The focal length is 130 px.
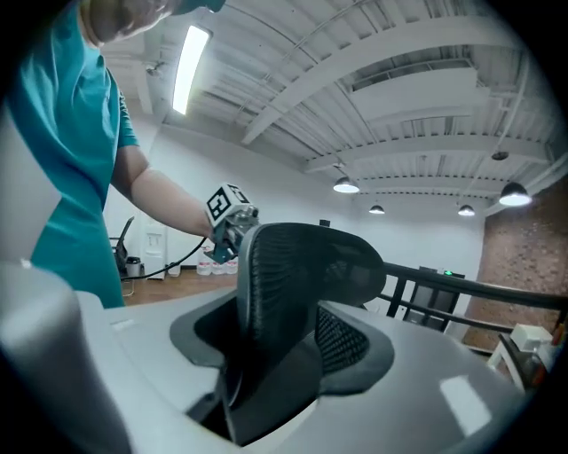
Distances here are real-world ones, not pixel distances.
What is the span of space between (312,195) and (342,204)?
4.950ft

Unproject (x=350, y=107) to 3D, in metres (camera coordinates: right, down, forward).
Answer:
(1.249, -1.995, 1.807)

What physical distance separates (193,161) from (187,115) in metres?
1.13

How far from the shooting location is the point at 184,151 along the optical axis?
2.24 m

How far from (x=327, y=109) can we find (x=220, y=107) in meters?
2.20

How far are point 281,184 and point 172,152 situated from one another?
2.64 m

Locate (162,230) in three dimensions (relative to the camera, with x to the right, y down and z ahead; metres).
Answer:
(-2.067, 0.202, 1.920)

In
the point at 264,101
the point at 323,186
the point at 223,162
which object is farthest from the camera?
the point at 323,186

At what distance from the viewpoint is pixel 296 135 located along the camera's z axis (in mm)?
2946

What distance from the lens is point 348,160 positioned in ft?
9.87

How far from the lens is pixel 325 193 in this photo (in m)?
4.26

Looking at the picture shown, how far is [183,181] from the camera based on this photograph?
231.2cm

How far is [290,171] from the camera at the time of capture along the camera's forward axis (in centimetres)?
357.1

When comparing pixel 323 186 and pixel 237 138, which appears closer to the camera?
pixel 237 138

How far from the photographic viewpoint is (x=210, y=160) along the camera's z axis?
254.8cm

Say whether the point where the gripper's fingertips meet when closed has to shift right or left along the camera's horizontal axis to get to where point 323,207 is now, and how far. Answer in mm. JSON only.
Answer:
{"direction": "right", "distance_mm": 1431}

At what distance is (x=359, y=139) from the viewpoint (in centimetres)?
253.5

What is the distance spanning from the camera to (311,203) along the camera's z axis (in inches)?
156.75

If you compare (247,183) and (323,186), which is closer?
(247,183)

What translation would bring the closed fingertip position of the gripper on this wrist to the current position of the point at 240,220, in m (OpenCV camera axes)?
(-0.080, -0.051, 0.184)

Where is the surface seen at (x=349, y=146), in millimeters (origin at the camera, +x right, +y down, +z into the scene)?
(1729, -1823, 2888)

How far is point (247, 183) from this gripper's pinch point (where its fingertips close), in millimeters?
3120

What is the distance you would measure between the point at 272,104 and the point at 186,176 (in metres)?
2.16

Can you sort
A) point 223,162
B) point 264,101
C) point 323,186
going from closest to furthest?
point 264,101 < point 223,162 < point 323,186

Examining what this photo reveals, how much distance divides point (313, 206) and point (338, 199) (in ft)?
4.17

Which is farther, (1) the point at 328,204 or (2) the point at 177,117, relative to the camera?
(1) the point at 328,204
